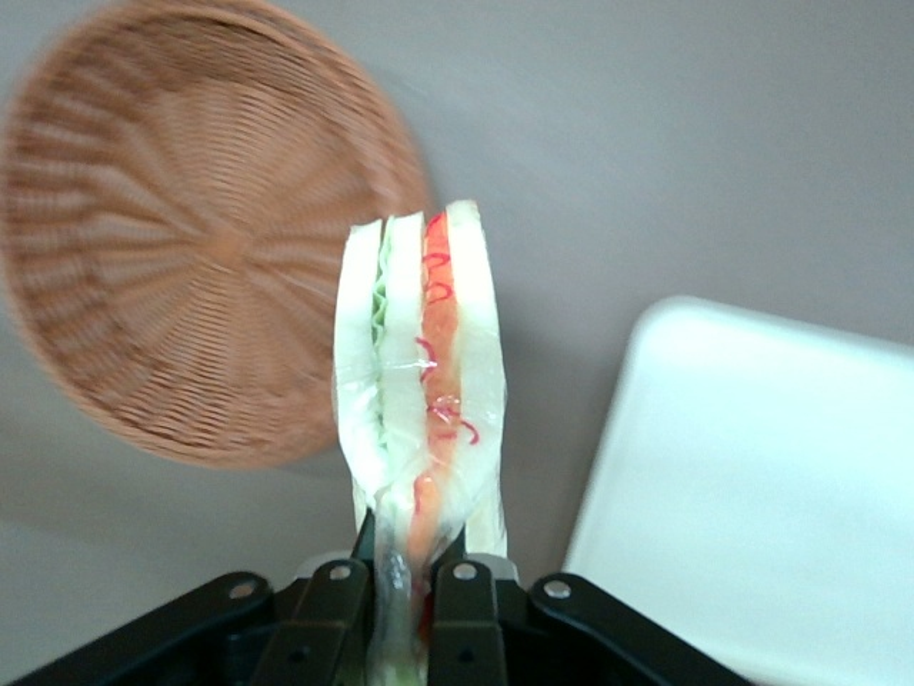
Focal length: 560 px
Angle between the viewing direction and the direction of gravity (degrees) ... 12 degrees
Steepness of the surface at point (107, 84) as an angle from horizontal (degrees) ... 55 degrees
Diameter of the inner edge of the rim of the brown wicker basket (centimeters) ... 28 centimeters
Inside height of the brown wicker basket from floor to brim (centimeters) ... 5 centimeters
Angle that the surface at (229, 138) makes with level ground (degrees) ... 4 degrees
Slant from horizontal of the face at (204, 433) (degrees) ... 53 degrees
